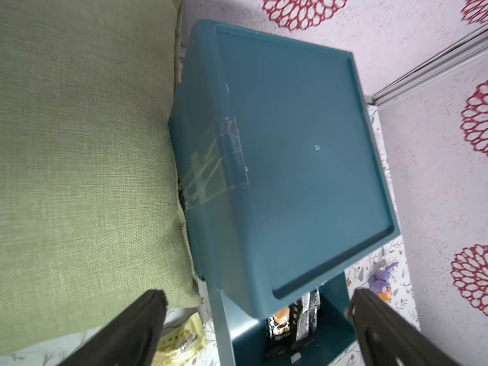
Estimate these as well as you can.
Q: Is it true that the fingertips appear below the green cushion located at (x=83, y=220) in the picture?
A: Yes
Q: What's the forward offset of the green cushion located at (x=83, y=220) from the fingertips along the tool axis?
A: 8.1 cm
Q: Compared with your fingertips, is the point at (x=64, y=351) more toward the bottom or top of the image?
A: Bottom
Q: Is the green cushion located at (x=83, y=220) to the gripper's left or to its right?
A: Left
